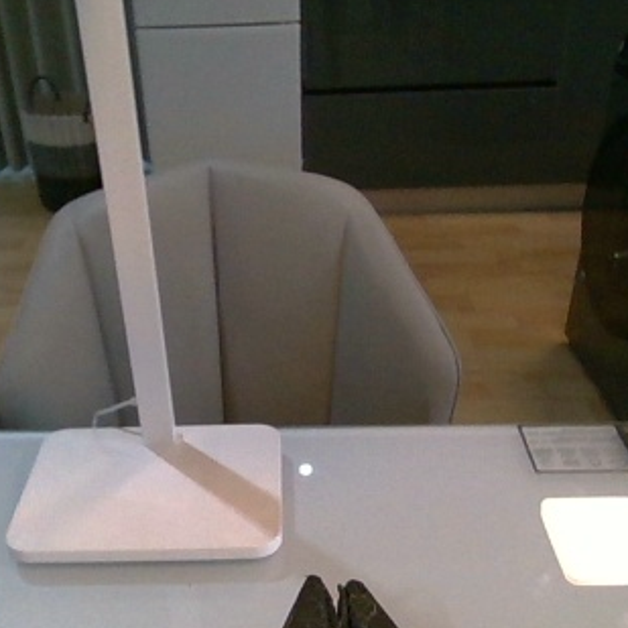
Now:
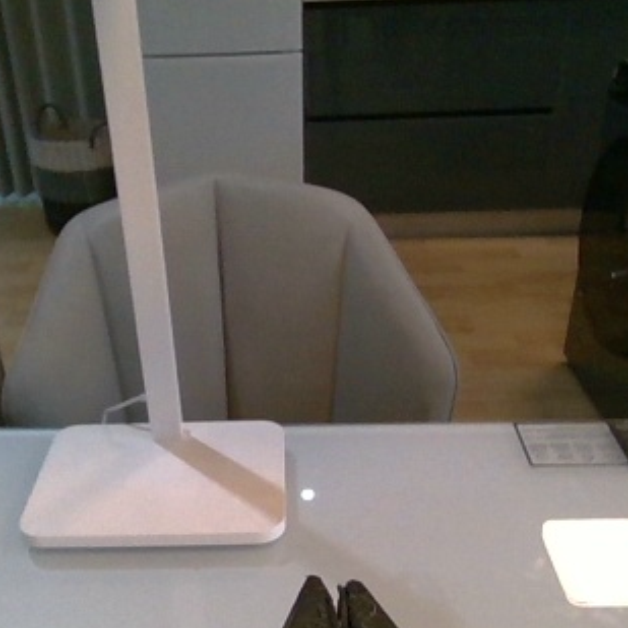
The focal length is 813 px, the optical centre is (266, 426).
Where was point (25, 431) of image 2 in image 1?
[13, 434]
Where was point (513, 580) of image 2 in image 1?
[516, 595]
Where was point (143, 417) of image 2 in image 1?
[134, 421]
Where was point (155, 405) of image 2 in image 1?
[146, 409]
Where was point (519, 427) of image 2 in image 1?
[523, 430]
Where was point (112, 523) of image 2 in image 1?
[102, 535]
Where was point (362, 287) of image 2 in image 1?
[361, 281]
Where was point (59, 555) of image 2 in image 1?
[48, 568]
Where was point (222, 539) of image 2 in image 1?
[216, 552]
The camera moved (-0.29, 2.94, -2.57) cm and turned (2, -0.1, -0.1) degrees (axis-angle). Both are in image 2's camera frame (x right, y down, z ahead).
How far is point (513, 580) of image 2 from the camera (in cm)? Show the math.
Same point in image 1: (516, 595)
Lens distortion: small
With the camera's turn undone = (516, 595) rotated by (-2, 0.1, 0.1) degrees = (519, 625)
Shift in y = 625 − 580 = 45 px
Pixels from centre = 625 − 426 = 199 px
Depth = (focal length × move down − pixels from centre × move ahead) ÷ shift = (813 × 2.94 − 199 × (-2.57)) ÷ 45 = (2390.22 − (-511.43)) ÷ 45 = 2901.65 ÷ 45 = 64.5 cm
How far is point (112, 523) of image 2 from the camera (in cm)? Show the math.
Same point in image 1: (102, 535)
Lens distortion: small
With the camera's turn undone = (102, 535) rotated by (-2, 0.1, 0.1) degrees = (102, 564)
Shift in y = 564 − 523 = 41 px
Pixels from centre = 564 − 426 = 138 px
Depth = (focal length × move down − pixels from centre × move ahead) ÷ shift = (813 × 2.94 − 138 × (-2.57)) ÷ 41 = (2390.22 − (-354.66)) ÷ 41 = 2744.88 ÷ 41 = 66.9 cm
